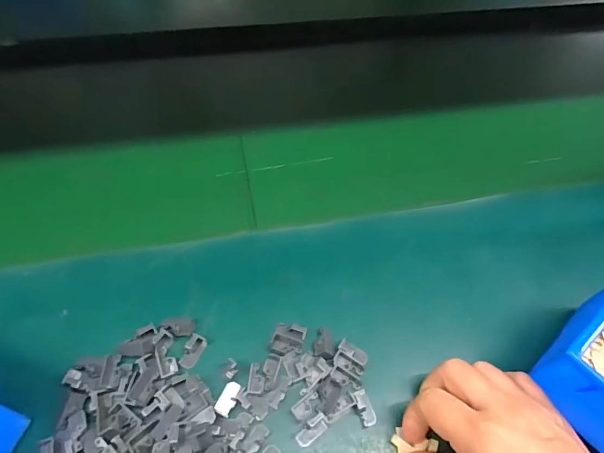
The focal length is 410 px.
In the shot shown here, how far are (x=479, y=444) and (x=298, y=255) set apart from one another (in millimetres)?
174

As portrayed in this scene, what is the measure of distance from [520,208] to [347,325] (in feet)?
0.678

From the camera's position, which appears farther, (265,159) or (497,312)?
(265,159)

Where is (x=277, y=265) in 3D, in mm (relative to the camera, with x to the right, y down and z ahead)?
(-19, 31, 319)

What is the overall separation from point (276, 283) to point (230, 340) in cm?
5.4

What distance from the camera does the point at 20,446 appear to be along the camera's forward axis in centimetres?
24.6

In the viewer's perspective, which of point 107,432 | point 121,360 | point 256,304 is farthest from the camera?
point 256,304

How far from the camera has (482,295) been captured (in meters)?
0.328

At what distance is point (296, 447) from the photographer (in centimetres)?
25.3

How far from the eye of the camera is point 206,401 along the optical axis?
25.6 centimetres

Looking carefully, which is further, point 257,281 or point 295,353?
point 257,281

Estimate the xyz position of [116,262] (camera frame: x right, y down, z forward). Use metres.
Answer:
(-0.144, 0.028, 0.317)

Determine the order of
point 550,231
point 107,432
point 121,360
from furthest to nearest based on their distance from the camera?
point 550,231 > point 121,360 > point 107,432

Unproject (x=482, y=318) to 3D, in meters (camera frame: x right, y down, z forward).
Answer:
(0.138, 0.071, 0.315)

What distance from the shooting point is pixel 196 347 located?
0.282 m

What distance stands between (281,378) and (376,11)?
1136mm

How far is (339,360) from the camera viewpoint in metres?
0.278

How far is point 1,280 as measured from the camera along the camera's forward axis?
0.978ft

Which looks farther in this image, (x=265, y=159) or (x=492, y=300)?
(x=265, y=159)

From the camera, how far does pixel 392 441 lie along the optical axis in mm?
257

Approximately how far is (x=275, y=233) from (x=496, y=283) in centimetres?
18.5

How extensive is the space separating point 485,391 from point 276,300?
0.150 metres

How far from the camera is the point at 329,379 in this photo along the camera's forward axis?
27.0 cm
